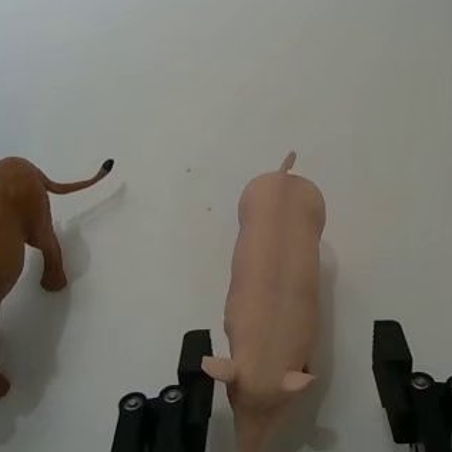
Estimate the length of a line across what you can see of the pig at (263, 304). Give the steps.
Actual size ≈ 2.9 cm
Edge pixels: (226, 296), (318, 316)
Size in pixels = √((318 - 226)² + (316 - 296)²) = 94 px
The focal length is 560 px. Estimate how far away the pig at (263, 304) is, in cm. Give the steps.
Depth = focal length · actual size / size in pixels = 560 · 2.9 / 94 = 17.3 cm
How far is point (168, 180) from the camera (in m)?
0.250
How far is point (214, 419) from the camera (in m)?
0.185
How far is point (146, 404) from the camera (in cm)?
14.4
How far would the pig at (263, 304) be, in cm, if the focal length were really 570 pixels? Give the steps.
Depth = focal length · actual size / size in pixels = 570 · 2.9 / 94 = 17.6 cm
